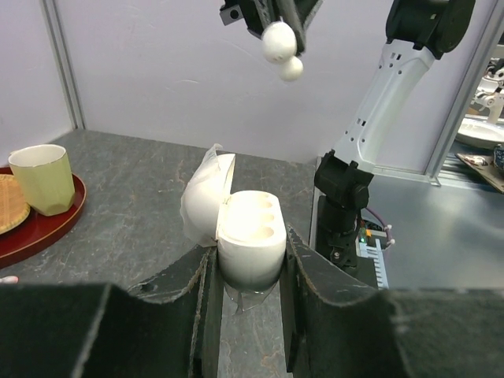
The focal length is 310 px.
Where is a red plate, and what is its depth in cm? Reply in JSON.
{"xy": [39, 231], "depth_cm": 52.1}
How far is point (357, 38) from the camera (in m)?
0.677
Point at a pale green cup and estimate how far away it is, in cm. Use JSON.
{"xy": [41, 167], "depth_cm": 49.3}
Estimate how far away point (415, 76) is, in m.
0.437
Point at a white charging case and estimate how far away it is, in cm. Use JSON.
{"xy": [242, 222], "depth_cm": 11.1}
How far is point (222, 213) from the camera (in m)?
0.115
